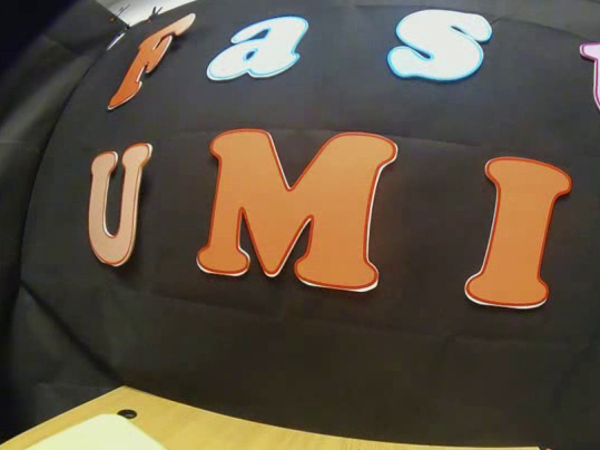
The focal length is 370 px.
Operator: At what distance from the camera does point (222, 127) appear? (Unit: centimeters) No need to be exact.
Robot: Measured from the camera, point (222, 127) is 73 centimeters away.
Operator: Next, the distance between point (376, 399) and point (187, 295). (Unit: centimeters) No need to be exact.
Robot: Between point (376, 399) and point (187, 295), the distance is 45 centimeters.
Operator: Point (524, 346) is how far from the camera? (Unit: centimeters) No need to be exact.
Robot: Relative to the camera, point (524, 346) sits at a depth of 53 centimeters.
